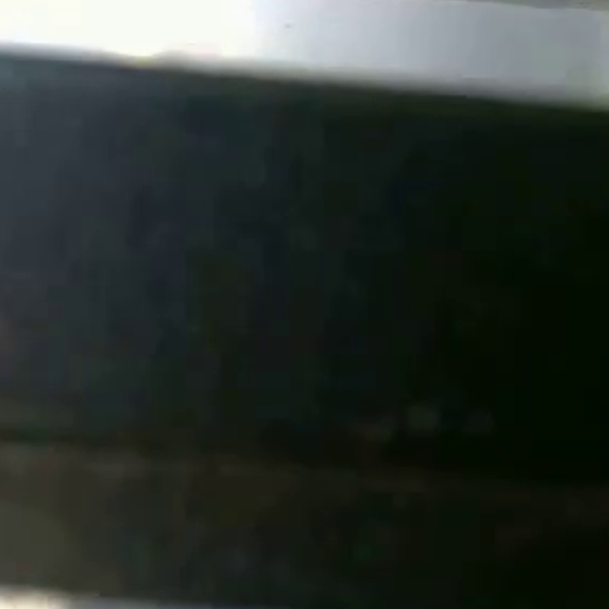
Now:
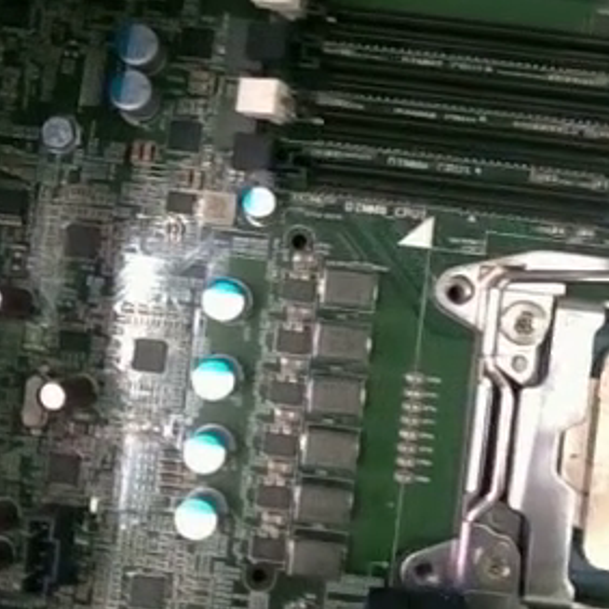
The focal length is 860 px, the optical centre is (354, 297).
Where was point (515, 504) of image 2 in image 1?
out of view
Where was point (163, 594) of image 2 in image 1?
out of view
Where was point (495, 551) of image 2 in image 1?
out of view
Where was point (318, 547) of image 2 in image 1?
out of view
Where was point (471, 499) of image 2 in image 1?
out of view
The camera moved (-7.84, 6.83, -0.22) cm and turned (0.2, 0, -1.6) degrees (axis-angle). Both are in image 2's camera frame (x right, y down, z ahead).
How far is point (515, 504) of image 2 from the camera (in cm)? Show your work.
In image 1: out of view, so can't triangulate
Depth by eye ≈ 16.5 cm
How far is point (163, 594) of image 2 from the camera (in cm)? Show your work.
In image 1: out of view, so can't triangulate
Depth by eye ≈ 17.0 cm
